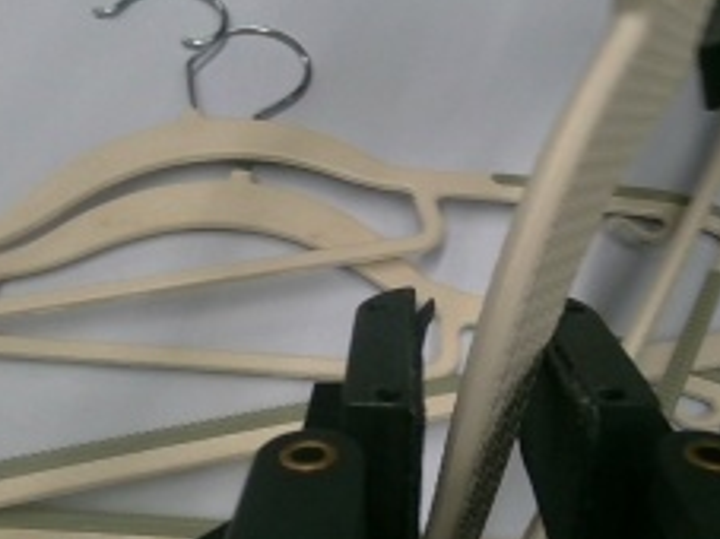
When you look at this picture and think about how far things are from the camera, which would you say is nearer, point (96, 404) or point (388, 474)?
point (388, 474)
Could you estimate how far point (280, 207) is from the camera, in mm? No need to be exact. Just the number.
241
Is it point (521, 42) or point (455, 290) that's closer to the camera?
point (455, 290)
So is point (65, 290) further from the camera than 140 millimeters, would you say? (yes/no)
yes
how far away is point (699, 191) from the camera in this shot
Give it in mm. No need to be exact. Just the number.
251
what is distance between point (521, 42) and point (96, 404)
Give it in mm. No need to be exact. Just the number.
221
How much is the distance from point (388, 474) to point (455, 290), in mm? No need to be exact. Just the number.
155
Tell me how far it is between point (699, 191) and point (280, 207). Give it in mm. No need to be exact. Just the number.
154
